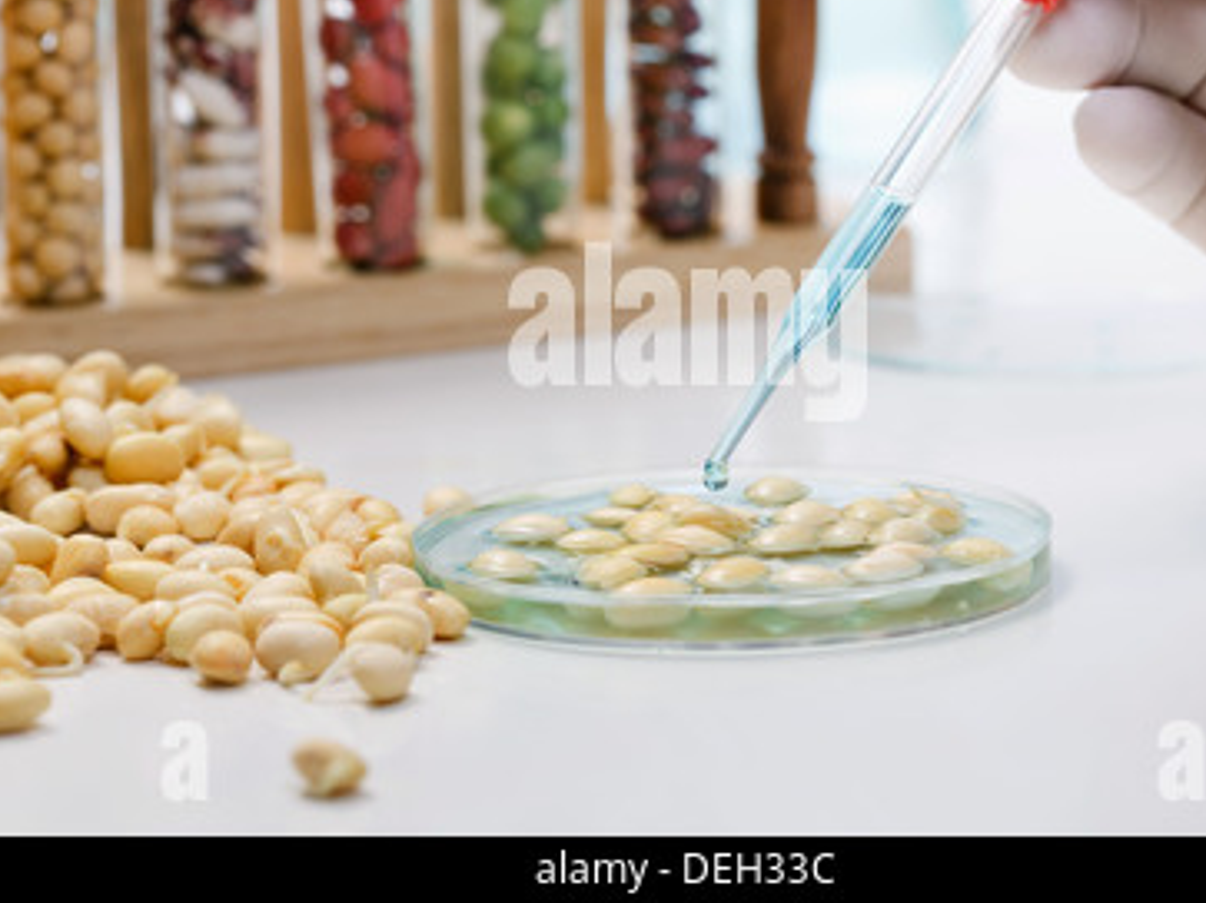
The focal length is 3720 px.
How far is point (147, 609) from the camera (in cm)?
52.4
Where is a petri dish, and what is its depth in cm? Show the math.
Position in the image: (755, 605)
Endpoints: (423, 572), (1048, 566)
Size in the image = sqrt((1048 - 423)^2 + (572 - 566)^2) = 625 px
Real size ≈ 8.9 cm
Distance from the camera = focal length * real size / size in the image = 3720 * 8.9 / 625 = 53.0 cm
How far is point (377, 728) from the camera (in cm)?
49.6
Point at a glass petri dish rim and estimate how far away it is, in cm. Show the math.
Position in the image: (732, 602)
Endpoints: (413, 542), (1051, 536)
Size in the image = sqrt((1051 - 413)^2 + (542 - 536)^2) = 638 px
Real size ≈ 9.5 cm
Distance from the camera = focal length * real size / size in the image = 3720 * 9.5 / 638 = 55.4 cm
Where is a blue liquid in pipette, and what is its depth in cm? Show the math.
Position in the image: (815, 310)
Endpoints: (705, 486), (892, 194)
Size in the image = sqrt((892 - 705)^2 + (486 - 194)^2) = 347 px
Real size ≈ 5.3 cm
Distance from the camera = focal length * real size / size in the image = 3720 * 5.3 / 347 = 56.8 cm
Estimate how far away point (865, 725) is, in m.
0.49
